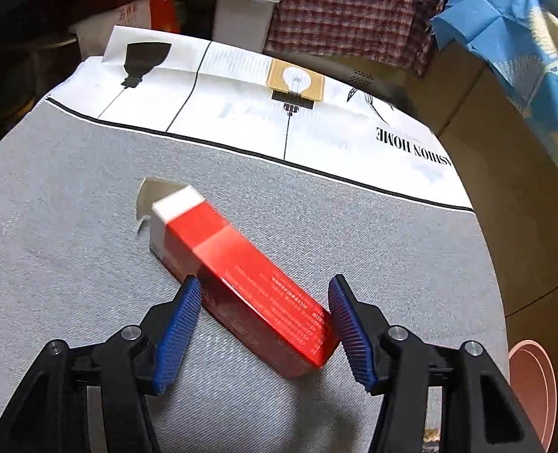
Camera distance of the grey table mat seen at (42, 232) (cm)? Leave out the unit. 12.0
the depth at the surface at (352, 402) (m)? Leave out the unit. 0.122
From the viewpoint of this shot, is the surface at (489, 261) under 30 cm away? yes
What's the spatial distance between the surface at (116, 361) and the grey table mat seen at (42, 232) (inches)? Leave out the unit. 4.7
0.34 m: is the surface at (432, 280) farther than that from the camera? no
